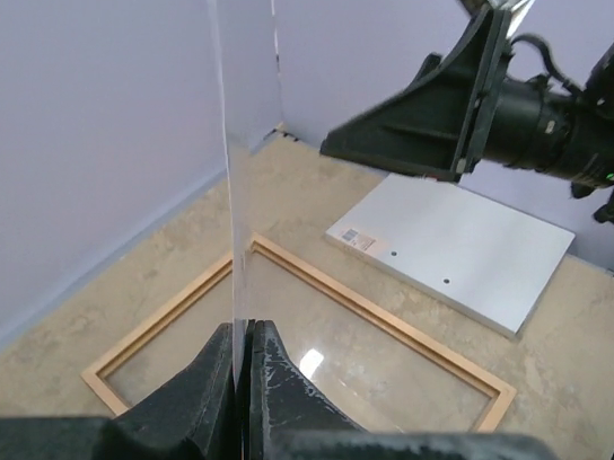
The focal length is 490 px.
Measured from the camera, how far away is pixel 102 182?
731 mm

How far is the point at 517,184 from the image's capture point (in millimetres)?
787

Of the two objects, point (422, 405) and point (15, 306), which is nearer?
point (422, 405)

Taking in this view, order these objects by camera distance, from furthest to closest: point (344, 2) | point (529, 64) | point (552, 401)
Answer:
point (344, 2)
point (529, 64)
point (552, 401)

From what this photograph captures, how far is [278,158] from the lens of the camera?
0.94m

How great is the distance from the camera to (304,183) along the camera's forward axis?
0.89 metres

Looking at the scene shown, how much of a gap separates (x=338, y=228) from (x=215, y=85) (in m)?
0.33

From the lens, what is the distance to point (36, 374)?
63.2cm

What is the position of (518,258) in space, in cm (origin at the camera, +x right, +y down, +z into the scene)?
(31.1, 4.3, 73.4)

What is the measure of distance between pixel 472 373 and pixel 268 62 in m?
0.65

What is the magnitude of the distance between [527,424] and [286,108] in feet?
2.37

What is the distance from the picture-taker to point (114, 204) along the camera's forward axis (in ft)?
2.51

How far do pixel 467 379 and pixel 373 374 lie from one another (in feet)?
0.38

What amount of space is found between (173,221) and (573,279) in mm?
633

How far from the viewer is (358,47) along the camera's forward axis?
2.698 feet

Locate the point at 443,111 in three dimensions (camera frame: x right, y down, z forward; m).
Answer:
(0.083, -0.073, 0.307)

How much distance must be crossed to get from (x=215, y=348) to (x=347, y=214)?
70.1 cm

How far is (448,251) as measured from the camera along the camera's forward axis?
74.4 centimetres

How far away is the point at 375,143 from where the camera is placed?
1.028 feet

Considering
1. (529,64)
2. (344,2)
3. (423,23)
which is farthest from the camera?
(344,2)

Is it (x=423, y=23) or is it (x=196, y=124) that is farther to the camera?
(x=196, y=124)

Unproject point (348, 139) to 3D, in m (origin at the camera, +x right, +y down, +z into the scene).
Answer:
(0.026, -0.058, 0.314)

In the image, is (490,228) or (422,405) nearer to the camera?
(422,405)
